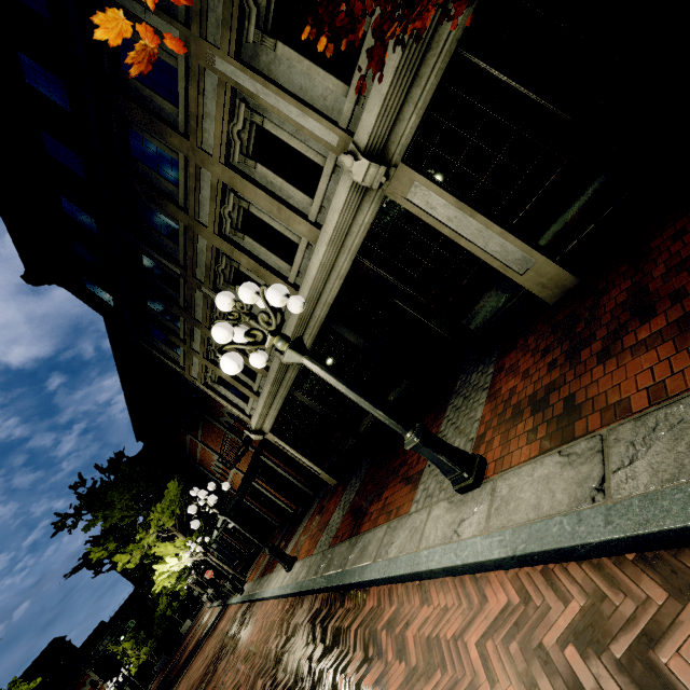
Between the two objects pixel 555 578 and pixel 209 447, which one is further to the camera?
pixel 209 447

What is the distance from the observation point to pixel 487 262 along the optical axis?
5188mm

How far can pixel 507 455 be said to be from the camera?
12.1 ft

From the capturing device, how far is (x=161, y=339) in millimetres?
12344

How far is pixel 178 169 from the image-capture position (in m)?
7.20

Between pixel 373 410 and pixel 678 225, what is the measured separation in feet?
12.1

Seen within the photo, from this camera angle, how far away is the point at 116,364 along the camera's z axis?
1766 centimetres

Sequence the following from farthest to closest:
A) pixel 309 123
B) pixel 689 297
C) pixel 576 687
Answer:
1. pixel 309 123
2. pixel 689 297
3. pixel 576 687

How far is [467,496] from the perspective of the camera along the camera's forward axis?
385 cm

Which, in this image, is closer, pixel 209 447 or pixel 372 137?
pixel 372 137

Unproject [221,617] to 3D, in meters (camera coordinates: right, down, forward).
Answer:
(-6.93, 15.29, 19.38)

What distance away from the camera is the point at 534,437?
3.48 meters

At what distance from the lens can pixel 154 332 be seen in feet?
40.3

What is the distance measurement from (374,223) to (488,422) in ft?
11.7

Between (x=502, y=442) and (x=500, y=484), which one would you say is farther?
(x=502, y=442)

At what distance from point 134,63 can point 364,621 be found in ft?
19.3

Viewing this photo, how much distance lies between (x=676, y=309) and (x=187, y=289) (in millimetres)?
9637

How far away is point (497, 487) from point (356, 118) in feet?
17.0

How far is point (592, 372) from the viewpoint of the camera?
3295 mm

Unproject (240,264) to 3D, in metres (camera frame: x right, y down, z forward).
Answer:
(-2.41, -1.86, 8.01)

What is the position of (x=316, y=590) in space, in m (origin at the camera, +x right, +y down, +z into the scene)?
(-0.56, 4.78, 6.72)

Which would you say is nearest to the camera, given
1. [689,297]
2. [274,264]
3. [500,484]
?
[689,297]

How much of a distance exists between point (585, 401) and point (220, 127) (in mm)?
6677
